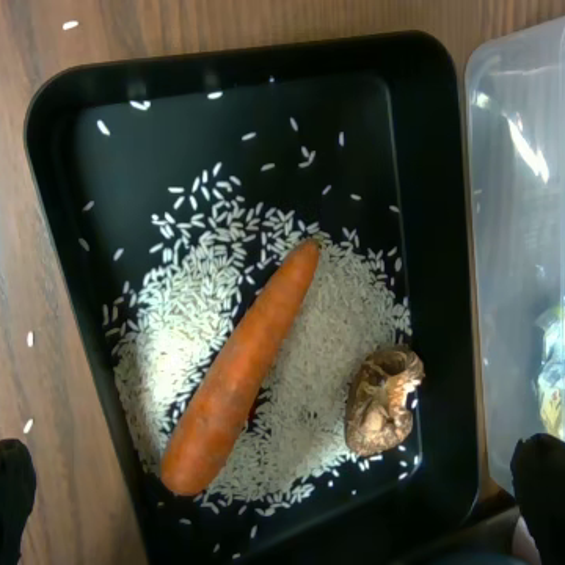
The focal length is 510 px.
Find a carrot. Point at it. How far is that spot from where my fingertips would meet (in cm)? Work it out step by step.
Where the fingertips would meet: pixel (270, 464), depth ≈ 9.5 cm
Carrot: pixel (211, 426), depth ≈ 23.4 cm
Ahead = object depth - fingertip depth = 23.4 - 9.5 = 13.9 cm
Right of the fingertips ≈ -2.9 cm
Down from the fingertips ≈ 3.2 cm
Total distance = √(ahead² + right² + down²) = √(13.9² + (-2.9)² + 3.2²) = 14.6 cm
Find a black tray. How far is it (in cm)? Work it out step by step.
Location: (368, 87)
Edges: (80, 329), (467, 289)
Apparent size = √((467 - 80)² + (329 - 289)²) = 389 px
Actual size ≈ 19.0 cm
Distance = focal length · actual size / apparent size = 510 · 19.0 / 389 = 24.9 cm
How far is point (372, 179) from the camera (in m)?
0.269
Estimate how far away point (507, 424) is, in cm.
35.4
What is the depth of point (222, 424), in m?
0.236
